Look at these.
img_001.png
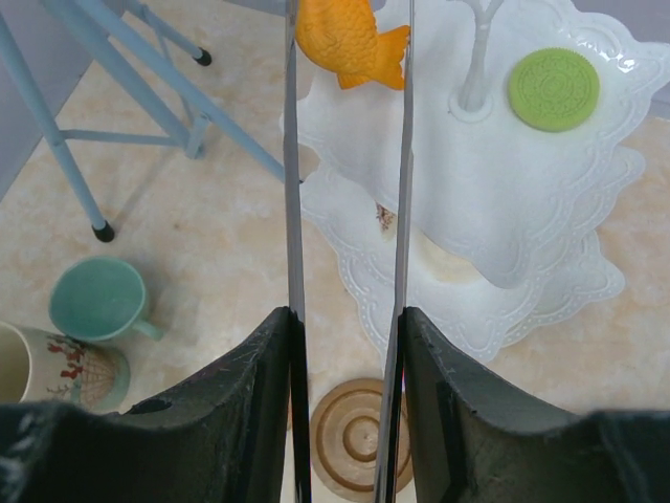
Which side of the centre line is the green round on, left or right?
right

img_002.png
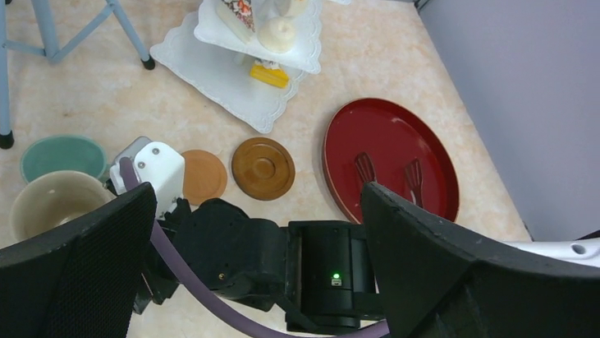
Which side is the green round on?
left

